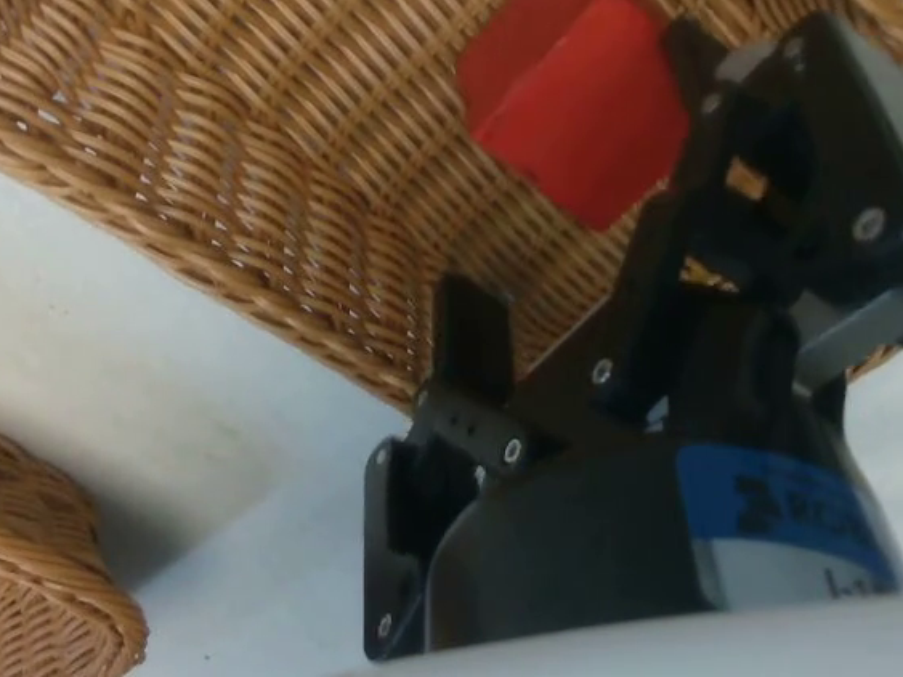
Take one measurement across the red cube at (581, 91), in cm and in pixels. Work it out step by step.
Actual size ~ 5.2 cm
Edges: (513, 169), (655, 9)
Size in pixels = sqrt((655 - 513)**2 + (169 - 9)**2) = 214 px
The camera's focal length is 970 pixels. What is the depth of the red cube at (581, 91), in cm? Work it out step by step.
Depth = focal length * actual size / size in pixels = 970 * 5.2 / 214 = 23.6 cm
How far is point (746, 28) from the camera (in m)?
0.30
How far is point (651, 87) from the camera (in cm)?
23.9
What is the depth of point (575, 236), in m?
0.34
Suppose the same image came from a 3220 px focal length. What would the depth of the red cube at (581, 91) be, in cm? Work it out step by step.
Depth = focal length * actual size / size in pixels = 3220 * 5.2 / 214 = 78.2 cm
